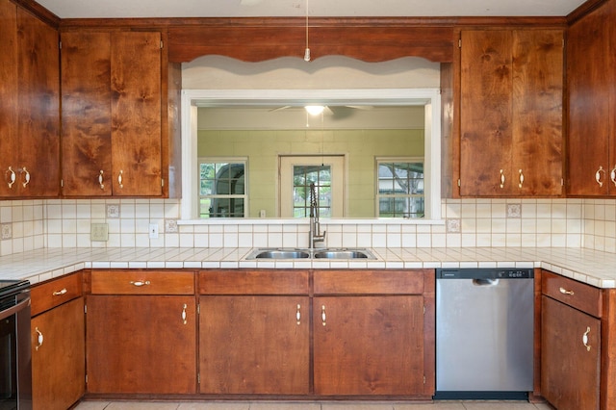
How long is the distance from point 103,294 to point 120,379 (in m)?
0.48

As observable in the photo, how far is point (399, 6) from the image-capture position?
227 cm

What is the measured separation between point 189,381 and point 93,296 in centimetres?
70

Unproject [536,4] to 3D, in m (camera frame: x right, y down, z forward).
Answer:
(1.28, -1.12, 2.27)

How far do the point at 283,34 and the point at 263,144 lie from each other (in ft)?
9.20

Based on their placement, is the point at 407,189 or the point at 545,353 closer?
the point at 545,353

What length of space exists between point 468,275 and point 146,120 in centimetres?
206

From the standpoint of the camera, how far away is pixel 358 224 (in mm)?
2760

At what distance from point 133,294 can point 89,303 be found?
25 centimetres

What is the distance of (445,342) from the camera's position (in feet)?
7.25

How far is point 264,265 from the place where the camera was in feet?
7.23

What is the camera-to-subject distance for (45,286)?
194 cm

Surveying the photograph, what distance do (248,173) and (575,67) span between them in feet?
12.1

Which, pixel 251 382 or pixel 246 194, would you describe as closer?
pixel 251 382

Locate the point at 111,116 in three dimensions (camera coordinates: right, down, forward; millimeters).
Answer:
(-1182, -529, 2434)

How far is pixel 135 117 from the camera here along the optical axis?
95.7 inches

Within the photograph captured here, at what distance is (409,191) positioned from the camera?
5.07m

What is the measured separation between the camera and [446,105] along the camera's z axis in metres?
2.58

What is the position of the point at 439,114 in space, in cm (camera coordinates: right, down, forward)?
(87, -60, 269)

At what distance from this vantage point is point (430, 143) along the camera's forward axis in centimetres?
277
